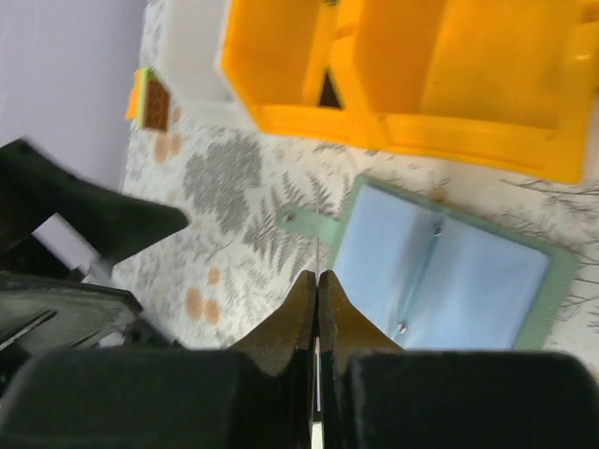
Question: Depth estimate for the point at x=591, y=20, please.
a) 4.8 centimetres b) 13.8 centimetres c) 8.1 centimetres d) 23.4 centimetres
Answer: b

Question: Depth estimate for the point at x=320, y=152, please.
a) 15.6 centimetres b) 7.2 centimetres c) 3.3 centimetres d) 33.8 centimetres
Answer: d

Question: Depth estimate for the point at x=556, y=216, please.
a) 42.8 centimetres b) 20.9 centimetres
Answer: b

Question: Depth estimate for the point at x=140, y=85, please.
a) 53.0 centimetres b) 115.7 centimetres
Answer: a

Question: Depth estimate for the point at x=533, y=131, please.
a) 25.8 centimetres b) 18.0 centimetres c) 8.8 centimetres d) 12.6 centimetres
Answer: b

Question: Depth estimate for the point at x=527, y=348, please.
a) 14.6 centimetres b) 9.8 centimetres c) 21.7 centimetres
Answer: c

